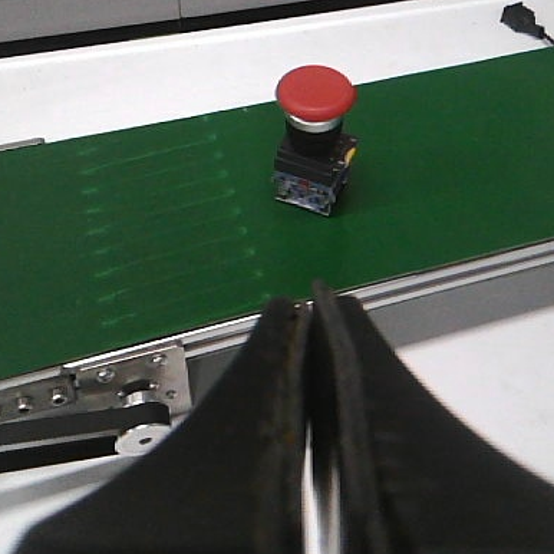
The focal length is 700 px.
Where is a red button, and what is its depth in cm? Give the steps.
Position in the image: (313, 92)
Endpoints: (276, 93), (356, 93)
Size in the image = 356 − 276 = 80 px
Real size ≈ 3.8 cm
Depth = focal length × real size / size in the image = 700 × 3.8 / 80 = 33.2 cm
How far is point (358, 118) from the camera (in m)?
0.435
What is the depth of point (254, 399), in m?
0.084
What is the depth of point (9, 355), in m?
0.322
